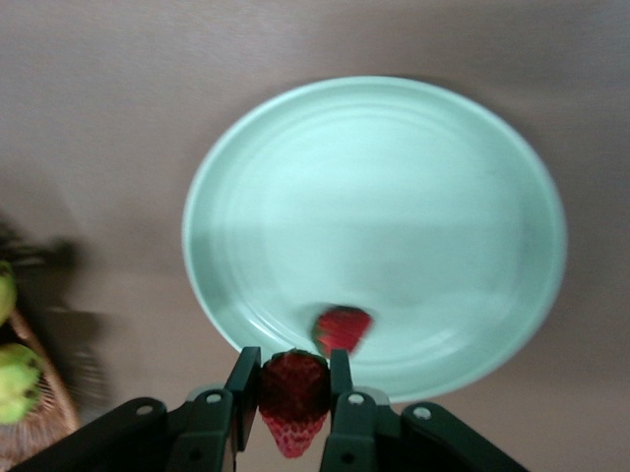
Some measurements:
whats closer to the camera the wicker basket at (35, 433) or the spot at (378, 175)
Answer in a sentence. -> Checking the wicker basket at (35, 433) against the spot at (378, 175), the one with less depth is the spot at (378, 175).
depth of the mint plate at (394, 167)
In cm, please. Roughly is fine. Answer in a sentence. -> Measured from the camera, the mint plate at (394, 167) is 20 centimeters away.
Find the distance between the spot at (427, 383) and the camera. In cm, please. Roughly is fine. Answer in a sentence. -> Along the camera's viewing axis, the spot at (427, 383) is 24 centimeters out.
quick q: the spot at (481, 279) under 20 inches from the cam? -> yes
